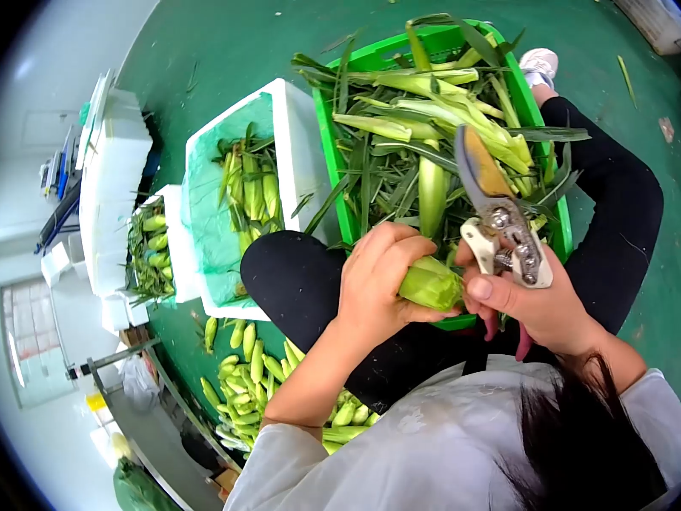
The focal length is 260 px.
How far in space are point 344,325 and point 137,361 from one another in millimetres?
2467

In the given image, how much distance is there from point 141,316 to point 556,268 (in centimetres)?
254.4

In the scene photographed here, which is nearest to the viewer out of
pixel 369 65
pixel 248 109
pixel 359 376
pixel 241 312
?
pixel 359 376

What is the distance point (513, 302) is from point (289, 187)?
1.635 feet

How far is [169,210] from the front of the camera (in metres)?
0.795

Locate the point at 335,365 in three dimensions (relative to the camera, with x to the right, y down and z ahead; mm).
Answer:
(-7, 125, 279)

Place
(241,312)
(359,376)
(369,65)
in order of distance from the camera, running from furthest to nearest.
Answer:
1. (241,312)
2. (369,65)
3. (359,376)

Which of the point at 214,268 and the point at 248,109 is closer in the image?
the point at 248,109

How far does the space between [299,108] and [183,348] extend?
1.753 m

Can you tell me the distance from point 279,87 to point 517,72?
20.46 inches

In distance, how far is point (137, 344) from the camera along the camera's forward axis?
65.45 inches

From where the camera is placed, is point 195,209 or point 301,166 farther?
point 195,209

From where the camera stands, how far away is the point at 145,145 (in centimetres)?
116.3

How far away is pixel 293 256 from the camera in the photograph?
1.209 ft

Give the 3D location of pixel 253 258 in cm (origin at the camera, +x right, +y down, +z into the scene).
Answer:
(-13.5, 0.4, 38.7)

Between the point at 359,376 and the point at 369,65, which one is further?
the point at 369,65

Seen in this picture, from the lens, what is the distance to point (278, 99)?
1.730 ft

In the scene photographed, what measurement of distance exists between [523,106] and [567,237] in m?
0.251

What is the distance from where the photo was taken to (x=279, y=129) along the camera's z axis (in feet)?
1.760

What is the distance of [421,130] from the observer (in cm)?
40.3

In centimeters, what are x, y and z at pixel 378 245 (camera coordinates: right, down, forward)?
(3.1, -0.8, 21.8)

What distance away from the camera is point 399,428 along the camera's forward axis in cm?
20.4

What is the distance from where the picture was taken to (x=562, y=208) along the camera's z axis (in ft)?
1.042
